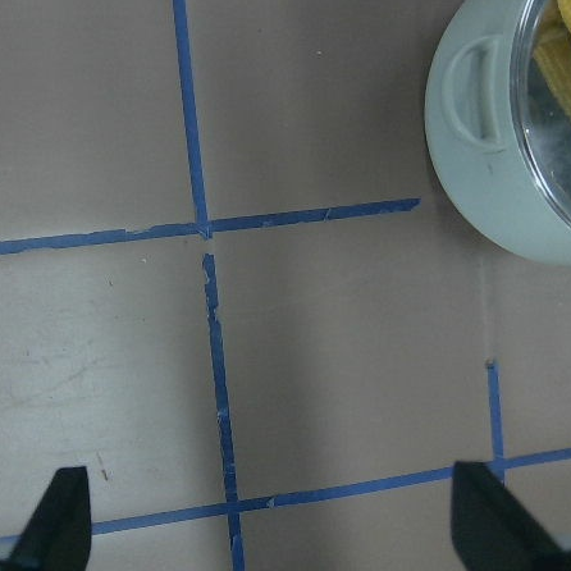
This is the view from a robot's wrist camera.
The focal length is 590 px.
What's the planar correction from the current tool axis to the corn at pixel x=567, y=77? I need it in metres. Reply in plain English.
Aligning the claw with the corn at pixel x=567, y=77 in the gripper frame takes 0.260 metres right and 0.172 metres up.
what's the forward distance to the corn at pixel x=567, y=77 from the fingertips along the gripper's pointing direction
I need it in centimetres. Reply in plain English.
The gripper's remaining advance to be level with the corn at pixel x=567, y=77 is 32.0 centimetres.
